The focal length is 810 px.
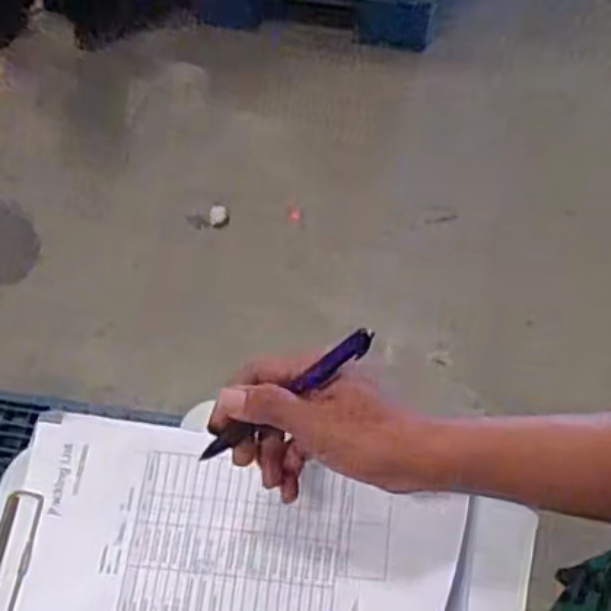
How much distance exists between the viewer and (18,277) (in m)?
1.926

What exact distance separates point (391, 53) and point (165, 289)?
841mm

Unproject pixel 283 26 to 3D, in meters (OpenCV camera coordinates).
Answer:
(-0.058, -0.724, 2.216)

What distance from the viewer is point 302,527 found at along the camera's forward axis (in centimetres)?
54.4

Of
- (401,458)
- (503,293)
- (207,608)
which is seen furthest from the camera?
(503,293)

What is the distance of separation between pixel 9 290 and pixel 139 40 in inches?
32.10

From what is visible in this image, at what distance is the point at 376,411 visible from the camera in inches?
18.44

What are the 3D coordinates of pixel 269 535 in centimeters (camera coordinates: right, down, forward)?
(-2.5, 15.5, 53.7)

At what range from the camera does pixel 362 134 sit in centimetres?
218.0

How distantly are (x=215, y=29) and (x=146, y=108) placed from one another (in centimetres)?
33.4

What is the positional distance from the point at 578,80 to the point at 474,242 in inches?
16.25

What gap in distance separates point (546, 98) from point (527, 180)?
0.638 ft

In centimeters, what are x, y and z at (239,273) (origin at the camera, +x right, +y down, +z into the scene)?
(-16.3, -7.7, 202.8)

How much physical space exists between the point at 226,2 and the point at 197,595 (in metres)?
1.916

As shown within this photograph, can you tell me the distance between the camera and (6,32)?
2.241 metres

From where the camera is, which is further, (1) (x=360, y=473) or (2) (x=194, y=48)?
(2) (x=194, y=48)

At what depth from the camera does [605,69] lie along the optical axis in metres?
1.803

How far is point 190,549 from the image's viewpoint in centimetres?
53.4

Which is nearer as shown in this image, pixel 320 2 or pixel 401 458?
pixel 401 458

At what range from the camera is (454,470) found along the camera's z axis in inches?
18.40

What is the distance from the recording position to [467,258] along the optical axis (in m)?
1.822

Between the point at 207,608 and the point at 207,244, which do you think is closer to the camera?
the point at 207,608

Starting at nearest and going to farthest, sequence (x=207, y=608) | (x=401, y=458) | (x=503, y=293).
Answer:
1. (x=401, y=458)
2. (x=207, y=608)
3. (x=503, y=293)
